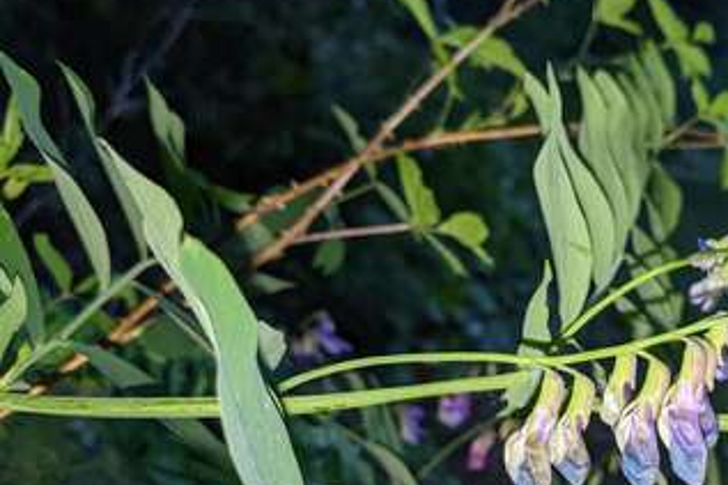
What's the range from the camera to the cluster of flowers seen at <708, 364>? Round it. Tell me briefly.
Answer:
It's roughly 27 cm from the lens.
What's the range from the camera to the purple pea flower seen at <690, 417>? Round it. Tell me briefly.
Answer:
It's roughly 28 cm from the lens.
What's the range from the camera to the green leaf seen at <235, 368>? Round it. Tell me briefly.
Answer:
It's roughly 22 cm from the lens.
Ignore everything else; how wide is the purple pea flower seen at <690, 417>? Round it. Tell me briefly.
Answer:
Best guess: 1 cm.
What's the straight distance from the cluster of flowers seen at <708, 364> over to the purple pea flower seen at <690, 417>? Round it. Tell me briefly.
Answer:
Around 1 cm.
